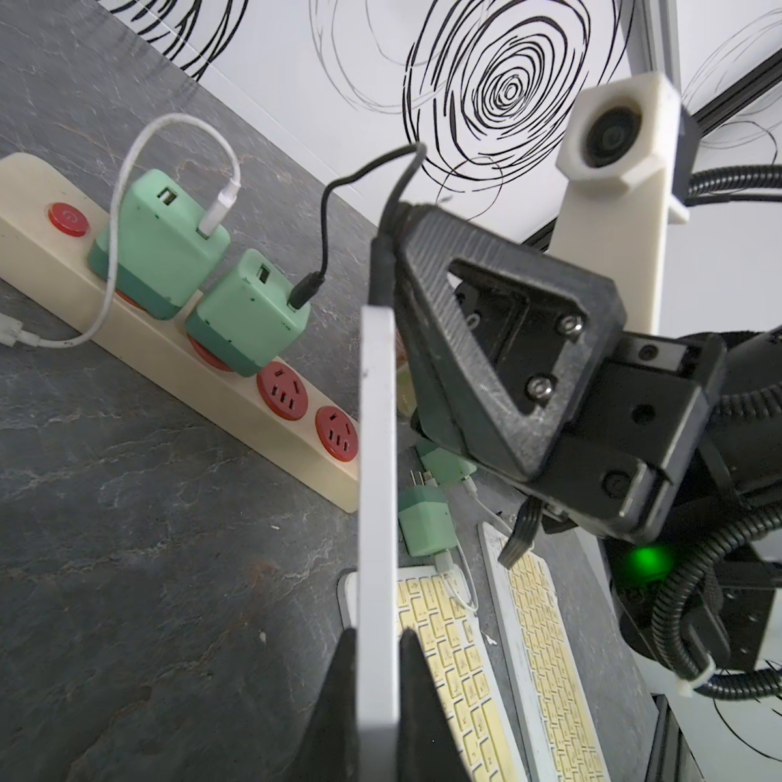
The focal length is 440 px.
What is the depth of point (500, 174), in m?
0.71
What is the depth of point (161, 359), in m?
0.21
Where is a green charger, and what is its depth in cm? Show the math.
Pixel: (249, 317)
Endpoints: (214, 354), (286, 279)
Size in pixels = √((286 - 214)² + (354 - 279)²) = 104 px
True size ≈ 4.9 cm
Distance from the camera = focal length · true size / size in pixels = 440 · 4.9 / 104 = 20.7 cm
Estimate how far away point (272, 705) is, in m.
0.20
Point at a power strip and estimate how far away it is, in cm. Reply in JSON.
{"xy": [8, 203], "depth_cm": 17.8}
